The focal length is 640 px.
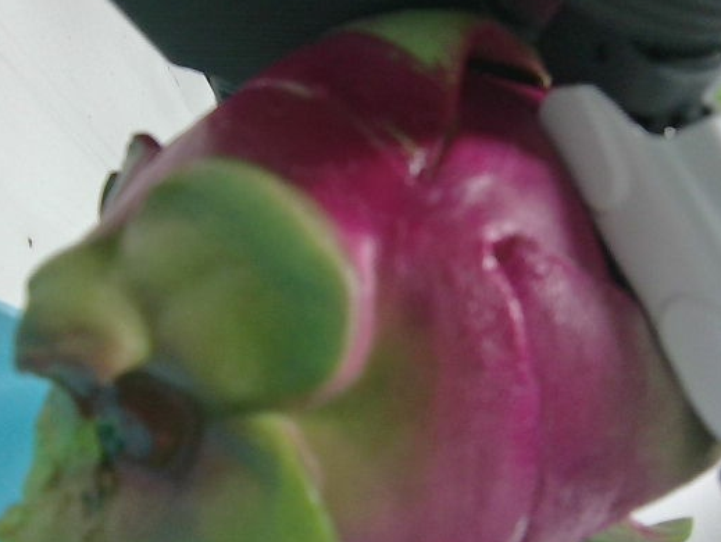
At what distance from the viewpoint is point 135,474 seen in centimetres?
7.6

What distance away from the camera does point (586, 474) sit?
81 millimetres

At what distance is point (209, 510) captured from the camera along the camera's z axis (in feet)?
0.24

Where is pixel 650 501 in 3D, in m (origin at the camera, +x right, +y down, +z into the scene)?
(0.040, 0.032, 0.089)

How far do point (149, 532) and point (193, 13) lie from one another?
2.69 inches

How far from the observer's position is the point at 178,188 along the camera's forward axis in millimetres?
74

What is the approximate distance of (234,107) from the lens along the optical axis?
0.260 feet

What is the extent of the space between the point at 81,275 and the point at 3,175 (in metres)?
0.42

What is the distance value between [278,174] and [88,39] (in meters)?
0.65

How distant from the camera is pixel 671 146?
0.08m

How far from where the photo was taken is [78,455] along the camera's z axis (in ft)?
0.25

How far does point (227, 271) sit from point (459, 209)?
0.03 meters

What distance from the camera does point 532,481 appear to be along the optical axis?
0.08 metres

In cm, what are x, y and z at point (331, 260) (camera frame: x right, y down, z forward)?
(-0.3, -0.1, 6.9)

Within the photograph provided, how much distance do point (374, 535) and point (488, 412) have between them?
0.062 ft

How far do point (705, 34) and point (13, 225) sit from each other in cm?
46.0

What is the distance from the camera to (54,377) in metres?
0.08

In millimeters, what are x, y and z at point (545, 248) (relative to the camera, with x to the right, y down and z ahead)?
(22, -3, 77)
